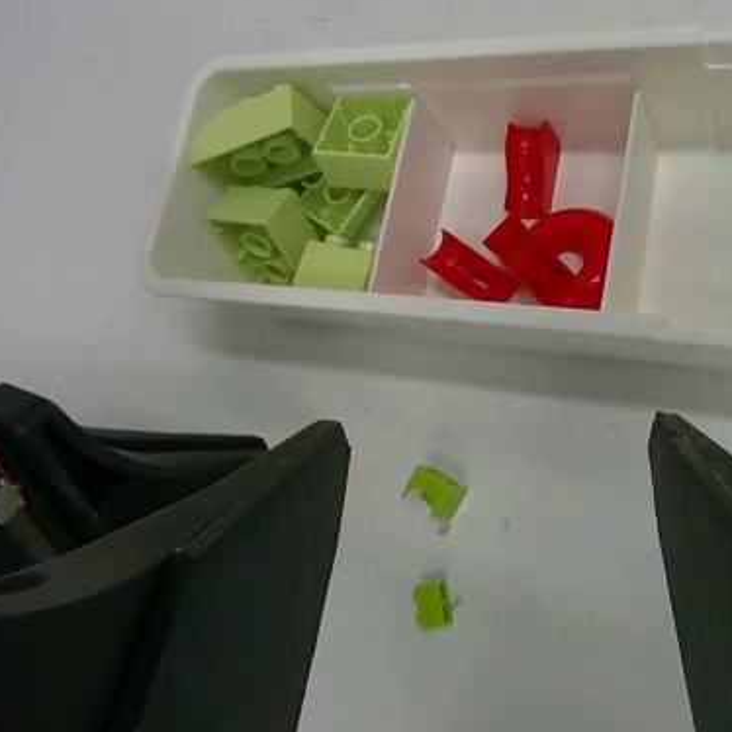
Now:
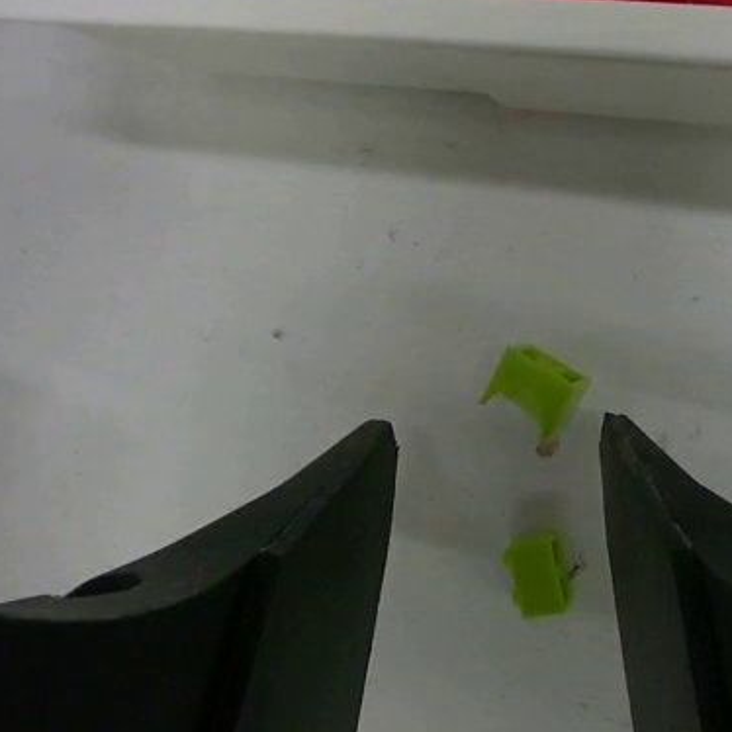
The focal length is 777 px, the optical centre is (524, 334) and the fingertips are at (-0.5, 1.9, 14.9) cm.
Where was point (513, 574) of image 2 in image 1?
[417, 604]
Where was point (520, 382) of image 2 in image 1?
[425, 487]
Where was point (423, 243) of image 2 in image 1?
[383, 412]
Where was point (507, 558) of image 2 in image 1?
[414, 595]
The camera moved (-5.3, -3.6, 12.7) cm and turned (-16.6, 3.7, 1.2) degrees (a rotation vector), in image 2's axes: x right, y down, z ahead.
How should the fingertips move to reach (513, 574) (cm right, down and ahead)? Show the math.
Same point in image 1: (417, 604)
Lens distortion: small
With the camera's turn undone = (417, 604) rotated by (16.6, -3.7, -1.2) degrees = (376, 373)
Disparity in y = 373 - 574 = -201 px
Pixels from centre = 373 - 334 = 39 px
Depth = (focal length * move down - pixels from centre * move ahead) / disparity = (777 * (-3.6) - 39 * 12.7) / (-201) = (-2797.2 - 495.3) / (-201) = -3292.5 / (-201) = 16.4 cm
Right of the camera = (x - centre x) * depth / focal length = (513 - 524) * 16.4 / 777 = -0.2 cm
Down from the camera = (y - centre y) * depth / focal length = (574 - 334) * 16.4 / 777 = 5.1 cm
From the fingertips = (right, down, depth) - fingertips = (-0.2, 5.1, 16.4) - (-0.5, 1.9, 14.9) = (0.3, 3.2, 1.5) cm
Is that point where the fingertips would close? no
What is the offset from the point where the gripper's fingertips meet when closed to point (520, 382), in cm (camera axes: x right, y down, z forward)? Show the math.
Same point in image 1: (425, 487)
Lens distortion: small
With the camera's turn undone = (425, 487) rotated by (16.6, -3.7, -1.2) degrees = (376, 263)
Disparity in x = 376 - 520 = -144 px
Pixels from centre = 376 - 524 = -148 px
Depth = (focal length * move right - pixels from centre * move ahead) / disparity = (777 * (-5.3) - (-148) * 12.7) / (-144) = (-4118.1 - (-1879.6)) / (-144) = -2238.5 / (-144) = 15.5 cm
Right of the camera = (x - centre x) * depth / focal length = (520 - 524) * 15.5 / 777 = -0.1 cm
Down from the camera = (y - centre y) * depth / focal length = (382 - 334) * 15.5 / 777 = 1.0 cm
From the fingertips = (right, down, depth) - fingertips = (-0.1, 1.0, 15.5) - (-0.5, 1.9, 14.9) = (0.4, -0.9, 0.6) cm
Is that point where the fingertips would close? maybe
